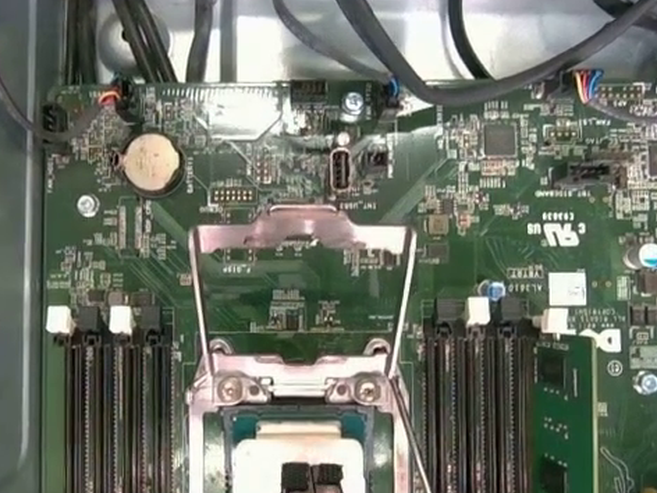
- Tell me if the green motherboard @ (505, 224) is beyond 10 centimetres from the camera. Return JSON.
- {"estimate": true}
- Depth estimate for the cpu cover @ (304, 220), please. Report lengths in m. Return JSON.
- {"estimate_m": 0.191}
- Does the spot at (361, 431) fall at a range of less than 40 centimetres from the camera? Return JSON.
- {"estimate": true}
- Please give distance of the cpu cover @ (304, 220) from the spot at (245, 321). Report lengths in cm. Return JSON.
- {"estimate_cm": 4.0}
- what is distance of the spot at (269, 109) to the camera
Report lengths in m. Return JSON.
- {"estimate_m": 0.198}
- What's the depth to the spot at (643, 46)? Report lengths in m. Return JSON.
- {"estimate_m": 0.221}
